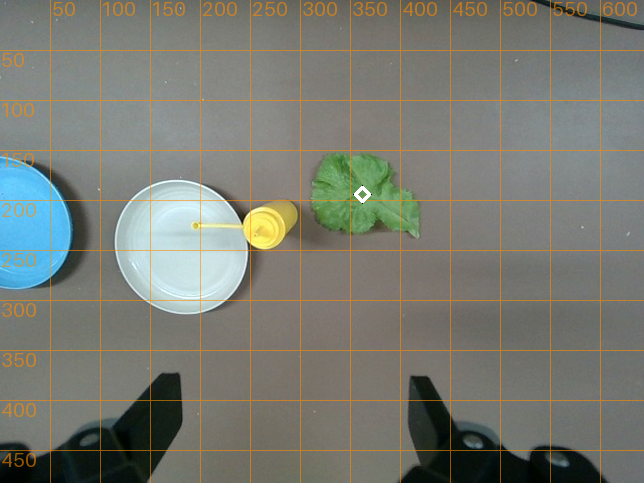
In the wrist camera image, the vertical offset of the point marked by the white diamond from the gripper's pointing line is 3.2 inches up.
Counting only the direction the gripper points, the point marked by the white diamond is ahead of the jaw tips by 15.5 inches.
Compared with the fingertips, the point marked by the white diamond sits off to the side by 2.7 inches to the right.
